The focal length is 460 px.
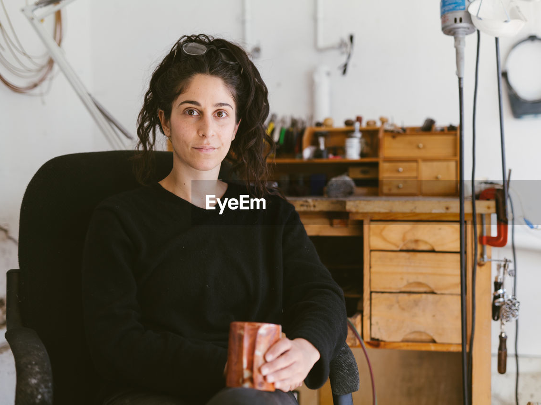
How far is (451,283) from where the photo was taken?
4.00 feet

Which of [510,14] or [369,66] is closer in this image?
[510,14]

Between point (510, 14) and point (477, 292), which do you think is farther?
point (477, 292)

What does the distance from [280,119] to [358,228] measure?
2.87ft

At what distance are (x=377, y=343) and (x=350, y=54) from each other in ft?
4.20

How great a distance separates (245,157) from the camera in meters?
1.06

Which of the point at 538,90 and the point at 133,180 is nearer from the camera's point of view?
the point at 133,180

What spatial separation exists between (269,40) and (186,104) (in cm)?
138

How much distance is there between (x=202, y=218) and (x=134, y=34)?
1.74 meters

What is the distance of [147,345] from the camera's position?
2.40ft

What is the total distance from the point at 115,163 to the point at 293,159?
98cm

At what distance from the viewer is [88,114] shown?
221 cm

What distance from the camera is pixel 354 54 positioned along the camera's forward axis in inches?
79.2

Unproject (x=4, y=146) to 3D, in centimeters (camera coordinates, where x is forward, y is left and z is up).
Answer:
(163, 94, 20)

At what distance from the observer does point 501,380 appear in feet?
5.97

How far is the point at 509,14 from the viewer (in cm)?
103

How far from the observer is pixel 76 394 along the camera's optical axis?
86 centimetres

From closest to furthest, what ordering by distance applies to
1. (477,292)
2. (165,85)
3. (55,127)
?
1. (165,85)
2. (477,292)
3. (55,127)

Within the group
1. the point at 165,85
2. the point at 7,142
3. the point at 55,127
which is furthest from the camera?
the point at 55,127

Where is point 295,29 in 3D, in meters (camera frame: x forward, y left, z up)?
(2.09, -0.11, 0.79)

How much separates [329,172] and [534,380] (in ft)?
3.83

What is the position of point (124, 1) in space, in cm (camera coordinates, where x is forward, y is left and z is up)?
(229, 73, 100)

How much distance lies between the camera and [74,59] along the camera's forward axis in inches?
86.3
